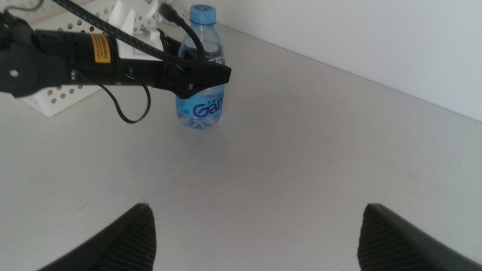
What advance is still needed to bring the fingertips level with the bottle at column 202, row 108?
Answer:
approximately 35.2 centimetres
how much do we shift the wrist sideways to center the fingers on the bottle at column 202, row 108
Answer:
left by 6.1 centimetres
